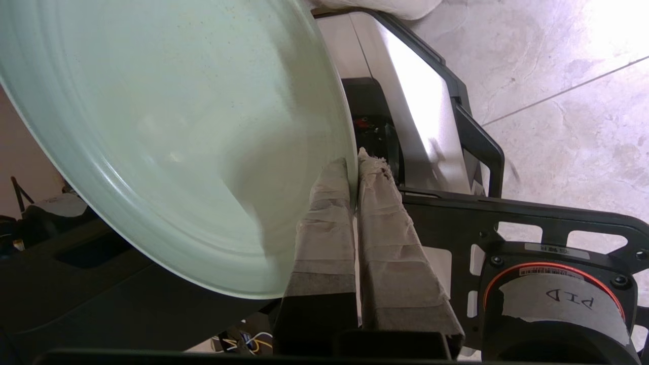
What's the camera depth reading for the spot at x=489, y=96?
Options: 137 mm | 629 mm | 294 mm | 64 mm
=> 629 mm
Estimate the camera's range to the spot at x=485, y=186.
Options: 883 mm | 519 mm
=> 519 mm
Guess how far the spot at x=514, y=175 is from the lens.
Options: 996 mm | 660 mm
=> 660 mm
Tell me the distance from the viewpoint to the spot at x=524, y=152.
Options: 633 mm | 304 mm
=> 633 mm
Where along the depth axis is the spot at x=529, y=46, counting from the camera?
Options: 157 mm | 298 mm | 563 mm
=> 563 mm
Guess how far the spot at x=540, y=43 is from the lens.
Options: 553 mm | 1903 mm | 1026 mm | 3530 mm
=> 553 mm
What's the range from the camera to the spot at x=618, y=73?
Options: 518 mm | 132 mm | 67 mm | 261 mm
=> 518 mm
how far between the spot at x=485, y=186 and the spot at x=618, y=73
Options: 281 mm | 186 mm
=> 281 mm
